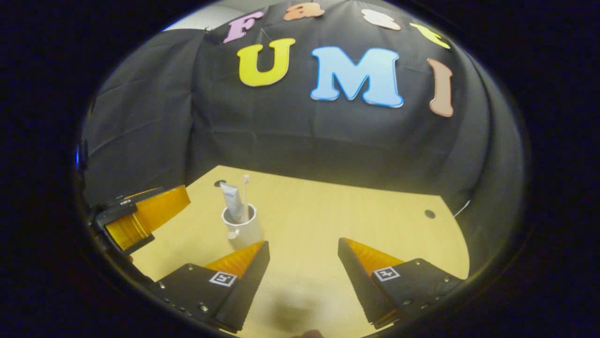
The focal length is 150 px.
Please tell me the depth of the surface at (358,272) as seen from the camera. It's roughly 82 mm from the lens.
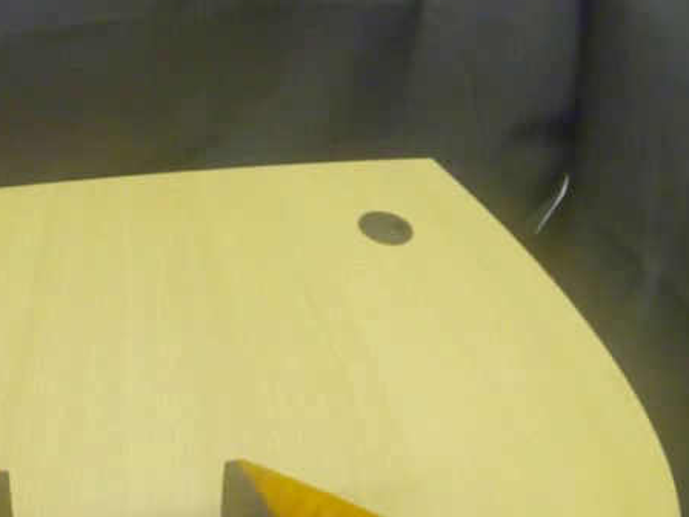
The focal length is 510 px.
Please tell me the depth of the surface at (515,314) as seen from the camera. It's roughly 429 mm from the lens.
